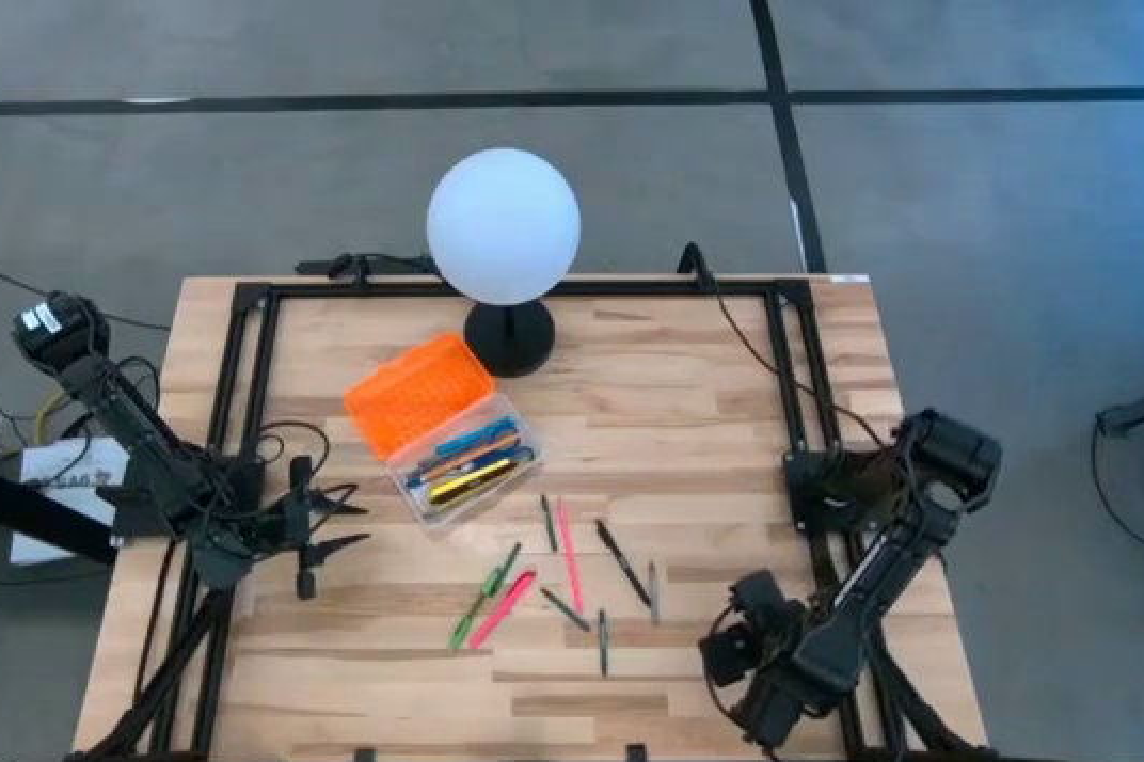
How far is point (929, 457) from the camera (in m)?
0.655
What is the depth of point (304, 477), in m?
0.894
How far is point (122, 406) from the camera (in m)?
0.778
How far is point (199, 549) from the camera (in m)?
0.767
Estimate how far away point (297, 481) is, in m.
0.891
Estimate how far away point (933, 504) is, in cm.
62.6
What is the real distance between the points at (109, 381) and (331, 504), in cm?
30.5
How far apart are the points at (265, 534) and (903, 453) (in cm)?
73.1
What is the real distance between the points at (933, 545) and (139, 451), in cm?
84.6
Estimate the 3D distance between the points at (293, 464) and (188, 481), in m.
0.128
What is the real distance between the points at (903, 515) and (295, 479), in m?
0.700
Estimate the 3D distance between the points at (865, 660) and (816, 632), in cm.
5.0
